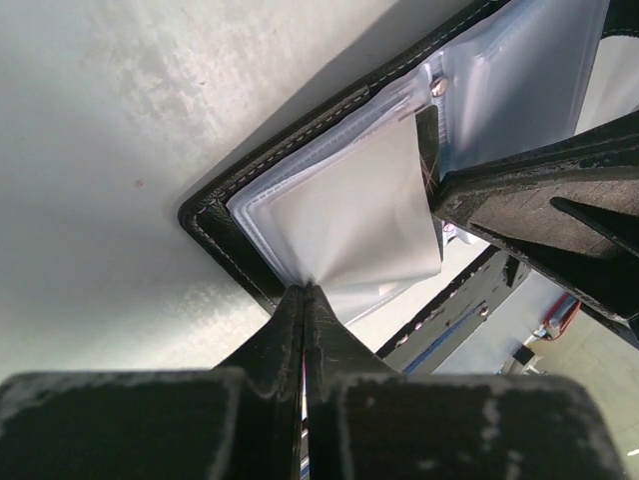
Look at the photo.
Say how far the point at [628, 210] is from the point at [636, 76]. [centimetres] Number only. 20.3
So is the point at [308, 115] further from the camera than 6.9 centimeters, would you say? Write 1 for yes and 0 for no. 1
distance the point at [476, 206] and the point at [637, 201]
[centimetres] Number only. 4.9
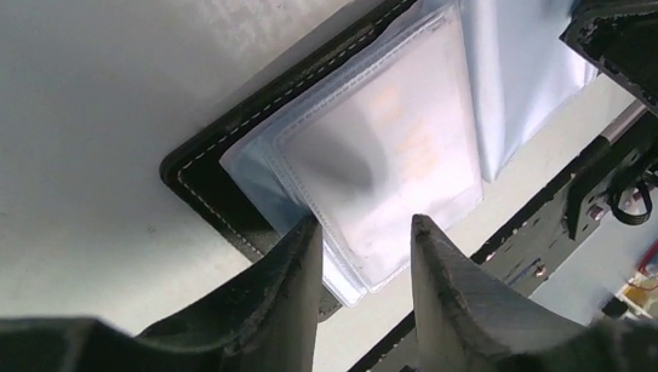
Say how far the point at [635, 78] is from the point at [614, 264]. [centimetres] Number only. 48.8
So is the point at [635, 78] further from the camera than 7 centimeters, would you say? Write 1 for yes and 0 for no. 1
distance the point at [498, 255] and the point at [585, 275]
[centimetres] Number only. 26.1
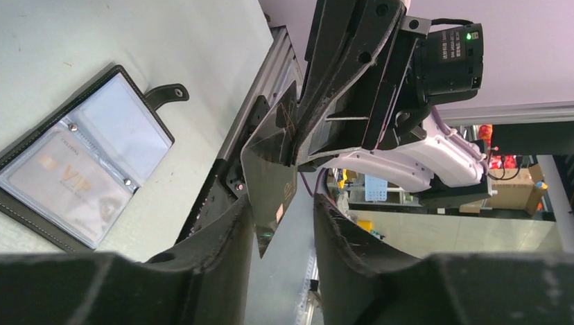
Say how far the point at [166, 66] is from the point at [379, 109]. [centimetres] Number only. 26.4
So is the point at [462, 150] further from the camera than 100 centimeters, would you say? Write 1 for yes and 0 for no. 0
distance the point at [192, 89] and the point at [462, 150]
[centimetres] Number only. 38.7
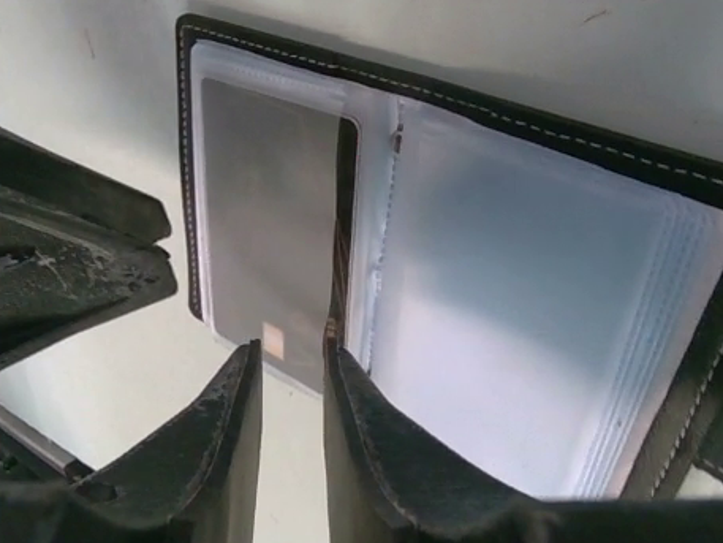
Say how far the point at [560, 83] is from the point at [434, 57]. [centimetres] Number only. 2.9
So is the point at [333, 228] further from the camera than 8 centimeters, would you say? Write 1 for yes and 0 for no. 1
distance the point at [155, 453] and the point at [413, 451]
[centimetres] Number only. 3.3
